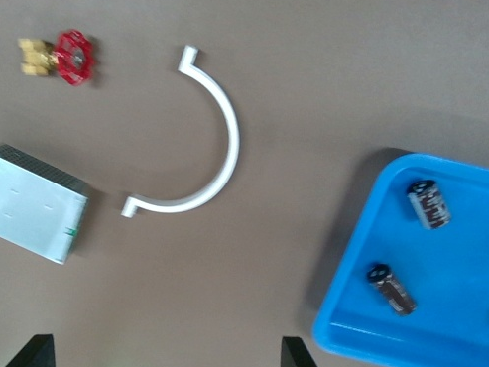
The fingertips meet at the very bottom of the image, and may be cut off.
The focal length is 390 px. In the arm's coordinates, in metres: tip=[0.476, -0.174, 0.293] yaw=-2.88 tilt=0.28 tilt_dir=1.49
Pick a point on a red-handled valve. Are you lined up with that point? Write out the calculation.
Red-handled valve: at (72, 53)
Where the gripper would land: (207, 175)
Error right in the image ≈ -0.128 m
Error up in the image ≈ 0.133 m
Image right, in the arm's axes = (cos(yaw), sin(yaw)) = (cos(-2.88), sin(-2.88)) = (-0.966, -0.259)
Image up, in the arm's axes = (-sin(yaw), cos(yaw)) = (0.259, -0.966)
Move = error right × image right + error up × image up = -0.128 × (-0.966, -0.259) + 0.133 × (0.259, -0.966) = (0.158, -0.095) m
Goal = tip + move = (0.476, -0.174) + (0.158, -0.095) = (0.634, -0.269) m
Distance to move = √(0.158² + (-0.095)²) = 0.184 m
Lined up (within 0.02 m)? 0.184 ≥ 0.02, so no
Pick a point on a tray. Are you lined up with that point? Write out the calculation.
Tray: at (449, 266)
Where the gripper would land: (207, 175)
Error right in the image ≈ 0.286 m
Error up in the image ≈ -0.107 m
Image right, in the arm's axes = (cos(yaw), sin(yaw)) = (cos(-2.88), sin(-2.88)) = (-0.966, -0.259)
Image up, in the arm's axes = (-sin(yaw), cos(yaw)) = (0.259, -0.966)
Move = error right × image right + error up × image up = 0.286 × (-0.966, -0.259) + (-0.107) × (0.259, -0.966) = (-0.304, 0.029) m
Goal = tip + move = (0.476, -0.174) + (-0.304, 0.029) = (0.172, -0.145) m
Distance to move = √((-0.304)² + 0.029²) = 0.305 m
Lined up (within 0.02 m)? 0.305 ≥ 0.02, so no
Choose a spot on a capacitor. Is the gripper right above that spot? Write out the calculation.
Capacitor: at (381, 277)
Where the gripper would land: (207, 175)
Error right in the image ≈ 0.201 m
Error up in the image ≈ -0.112 m
Image right, in the arm's axes = (cos(yaw), sin(yaw)) = (cos(-2.88), sin(-2.88)) = (-0.966, -0.259)
Image up, in the arm's axes = (-sin(yaw), cos(yaw)) = (0.259, -0.966)
Move = error right × image right + error up × image up = 0.201 × (-0.966, -0.259) + (-0.112) × (0.259, -0.966) = (-0.223, 0.056) m
Goal = tip + move = (0.476, -0.174) + (-0.223, 0.056) = (0.253, -0.118) m
Distance to move = √((-0.223)² + 0.056²) = 0.230 m
Lined up (within 0.02 m)? 0.230 ≥ 0.02, so no
